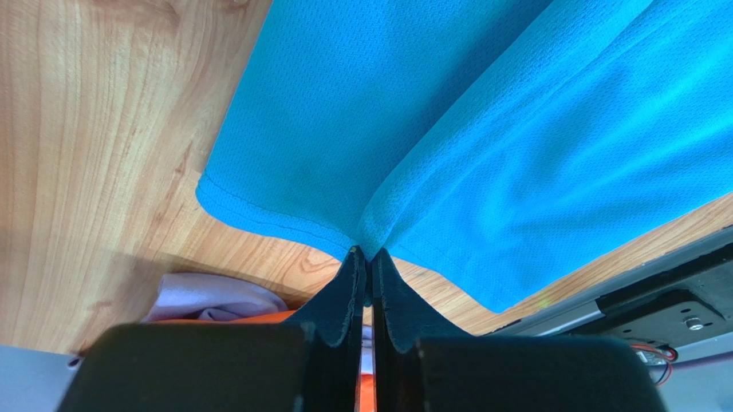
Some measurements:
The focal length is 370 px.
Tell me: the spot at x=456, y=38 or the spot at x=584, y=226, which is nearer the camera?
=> The spot at x=456, y=38 is nearer.
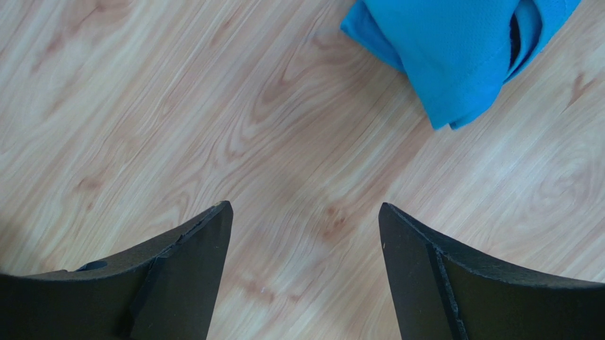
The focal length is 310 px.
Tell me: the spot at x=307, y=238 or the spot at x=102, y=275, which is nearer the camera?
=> The spot at x=102, y=275 is nearer.
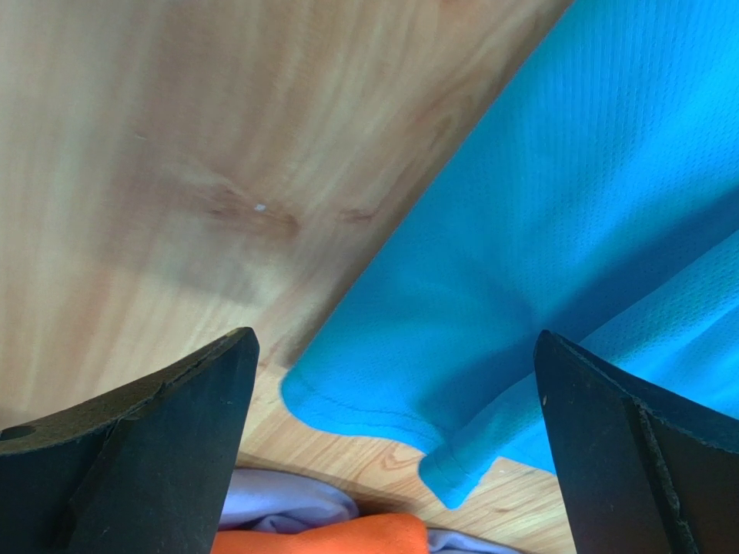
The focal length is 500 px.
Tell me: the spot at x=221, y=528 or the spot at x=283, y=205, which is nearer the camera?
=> The spot at x=283, y=205 is nearer.
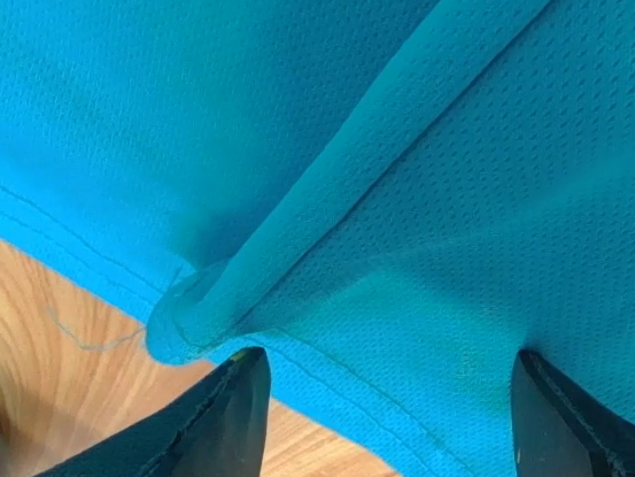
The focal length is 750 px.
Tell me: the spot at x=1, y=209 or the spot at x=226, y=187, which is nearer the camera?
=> The spot at x=226, y=187 is nearer.
